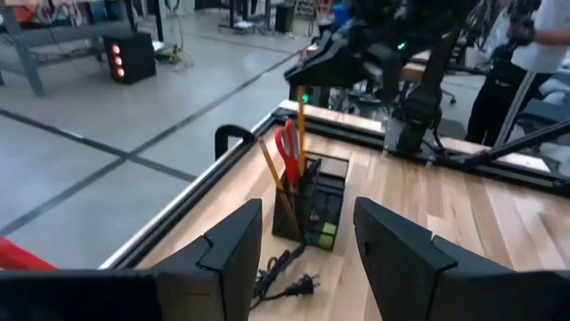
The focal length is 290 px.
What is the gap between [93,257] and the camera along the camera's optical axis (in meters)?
1.43

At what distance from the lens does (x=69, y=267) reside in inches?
53.75

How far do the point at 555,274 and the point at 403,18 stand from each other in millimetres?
357

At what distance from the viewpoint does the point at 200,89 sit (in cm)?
346.0

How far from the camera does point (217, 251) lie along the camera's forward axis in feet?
0.21

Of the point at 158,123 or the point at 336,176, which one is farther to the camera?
the point at 158,123

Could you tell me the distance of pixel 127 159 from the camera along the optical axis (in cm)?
215.8

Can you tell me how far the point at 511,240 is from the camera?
0.52 m

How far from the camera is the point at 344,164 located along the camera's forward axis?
2.046ft

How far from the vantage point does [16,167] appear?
1953 millimetres

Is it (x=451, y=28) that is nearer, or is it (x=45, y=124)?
(x=451, y=28)

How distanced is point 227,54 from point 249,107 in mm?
2104

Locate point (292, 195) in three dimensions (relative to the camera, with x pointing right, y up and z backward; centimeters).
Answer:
(0.9, -5.0, -44.1)

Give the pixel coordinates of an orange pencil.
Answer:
(302,134)

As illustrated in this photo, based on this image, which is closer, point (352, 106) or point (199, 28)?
point (352, 106)

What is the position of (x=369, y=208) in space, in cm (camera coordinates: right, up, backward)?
(2.7, -1.5, -9.5)

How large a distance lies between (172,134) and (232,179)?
215.0cm

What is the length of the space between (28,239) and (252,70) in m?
3.34
